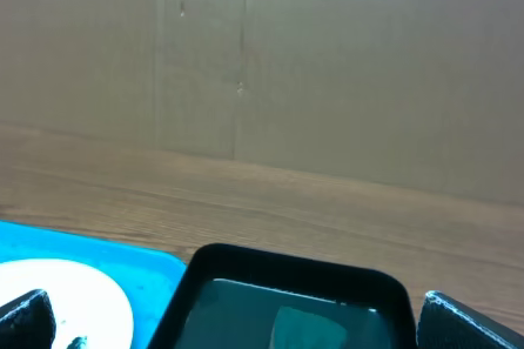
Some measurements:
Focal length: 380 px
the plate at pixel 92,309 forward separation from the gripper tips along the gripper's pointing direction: 17.1cm
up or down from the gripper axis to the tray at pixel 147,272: down
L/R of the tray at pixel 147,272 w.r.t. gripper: left
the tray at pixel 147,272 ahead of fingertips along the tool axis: 23.0cm
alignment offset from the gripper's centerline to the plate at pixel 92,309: left 12.1cm / down 16.9cm
